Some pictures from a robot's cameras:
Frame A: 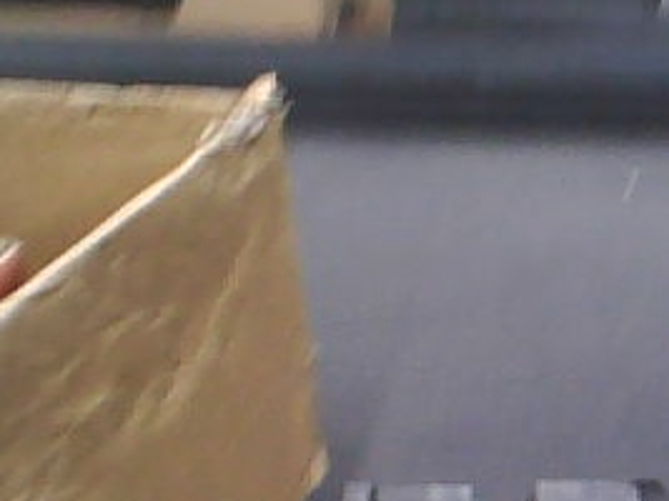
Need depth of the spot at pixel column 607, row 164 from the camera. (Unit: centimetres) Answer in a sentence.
The distance from the camera to the spot at pixel column 607, row 164 comes out to 92.7 centimeters.
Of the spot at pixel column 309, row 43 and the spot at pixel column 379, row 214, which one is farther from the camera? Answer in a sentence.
Measured from the camera, the farther of the spot at pixel column 379, row 214 and the spot at pixel column 309, row 43 is the spot at pixel column 309, row 43.
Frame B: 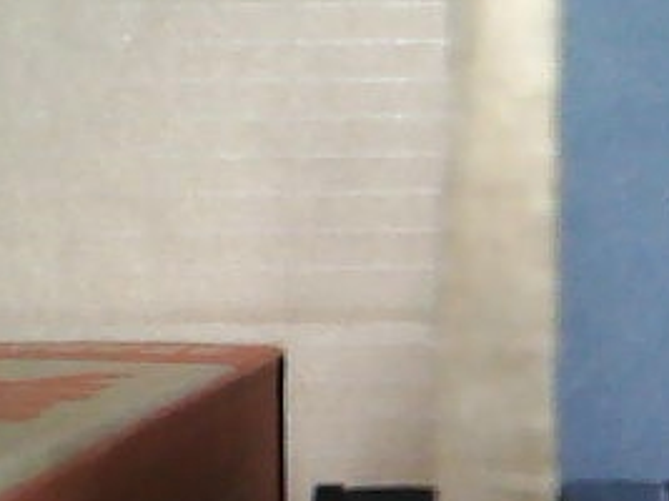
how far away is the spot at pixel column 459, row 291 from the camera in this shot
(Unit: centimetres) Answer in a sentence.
The estimated depth of the spot at pixel column 459, row 291 from the camera is 7.8 centimeters.
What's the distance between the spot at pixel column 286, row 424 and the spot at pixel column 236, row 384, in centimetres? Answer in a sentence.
From the spot at pixel column 286, row 424 to the spot at pixel column 236, row 384 it is 4.9 centimeters.
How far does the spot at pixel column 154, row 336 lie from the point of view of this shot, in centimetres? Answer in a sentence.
The spot at pixel column 154, row 336 sits 26.7 centimeters from the camera.
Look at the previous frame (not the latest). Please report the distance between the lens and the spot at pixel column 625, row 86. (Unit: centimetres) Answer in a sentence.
The distance from the camera to the spot at pixel column 625, row 86 is 99.6 centimeters.
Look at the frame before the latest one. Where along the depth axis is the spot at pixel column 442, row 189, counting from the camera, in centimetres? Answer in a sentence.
By my estimate, the spot at pixel column 442, row 189 is 90.4 centimeters from the camera.
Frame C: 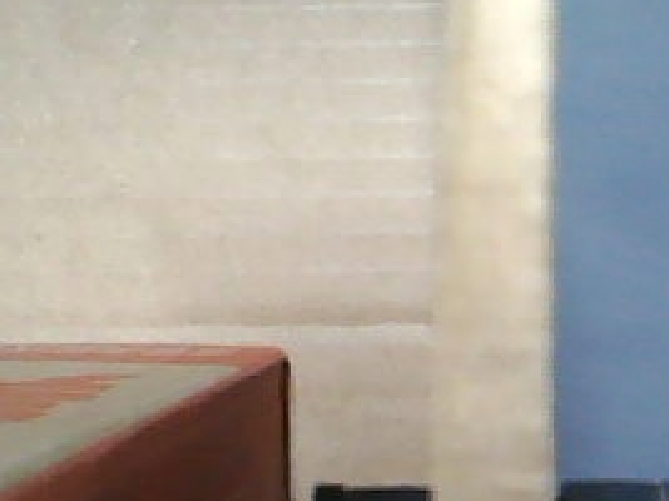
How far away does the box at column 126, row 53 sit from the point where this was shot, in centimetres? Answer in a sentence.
The box at column 126, row 53 lies at roughly 27.8 centimeters from the camera.
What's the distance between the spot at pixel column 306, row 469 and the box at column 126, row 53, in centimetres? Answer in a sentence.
The spot at pixel column 306, row 469 and the box at column 126, row 53 sit about 9.9 centimeters from each other.
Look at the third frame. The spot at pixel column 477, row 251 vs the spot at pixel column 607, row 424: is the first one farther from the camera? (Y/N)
N
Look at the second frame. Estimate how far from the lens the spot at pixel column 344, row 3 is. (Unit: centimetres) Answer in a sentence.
The spot at pixel column 344, row 3 has a depth from the camera of 27.0 centimeters.
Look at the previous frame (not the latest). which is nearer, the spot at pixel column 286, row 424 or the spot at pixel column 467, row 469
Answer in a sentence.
Of the spot at pixel column 286, row 424 and the spot at pixel column 467, row 469, the shallower in depth is the spot at pixel column 467, row 469.
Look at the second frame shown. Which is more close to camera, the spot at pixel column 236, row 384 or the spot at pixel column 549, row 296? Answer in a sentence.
The nearer to the camera, of the spot at pixel column 236, row 384 and the spot at pixel column 549, row 296, is the spot at pixel column 549, row 296.
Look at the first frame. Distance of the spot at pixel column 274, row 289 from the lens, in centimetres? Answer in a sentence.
Looking through the camera, the spot at pixel column 274, row 289 is about 41.0 centimeters away.
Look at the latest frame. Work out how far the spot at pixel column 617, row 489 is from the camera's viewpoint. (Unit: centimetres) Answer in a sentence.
By my estimate, the spot at pixel column 617, row 489 is 10.4 centimeters from the camera.
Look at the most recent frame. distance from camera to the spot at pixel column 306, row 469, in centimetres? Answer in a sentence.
The estimated depth of the spot at pixel column 306, row 469 from the camera is 27.8 centimeters.
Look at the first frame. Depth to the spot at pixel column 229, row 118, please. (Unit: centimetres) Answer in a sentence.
Seen from the camera, the spot at pixel column 229, row 118 lies at a depth of 38.7 centimeters.
